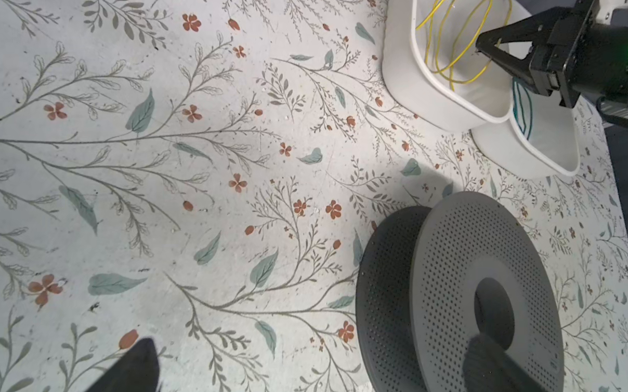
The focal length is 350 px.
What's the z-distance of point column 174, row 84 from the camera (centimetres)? 27
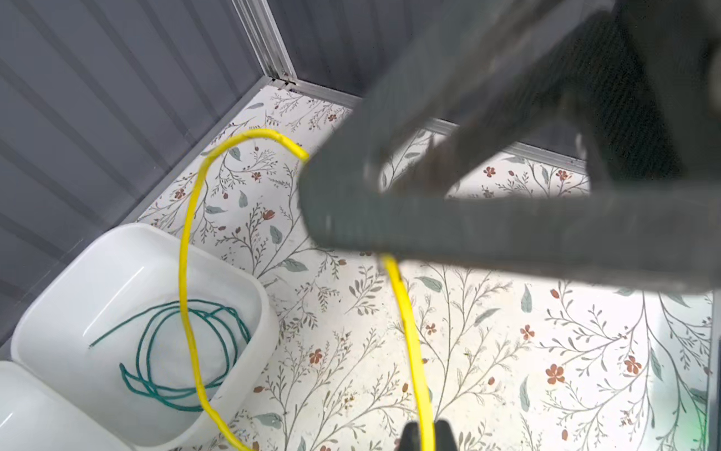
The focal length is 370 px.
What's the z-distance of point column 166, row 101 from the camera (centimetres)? 61
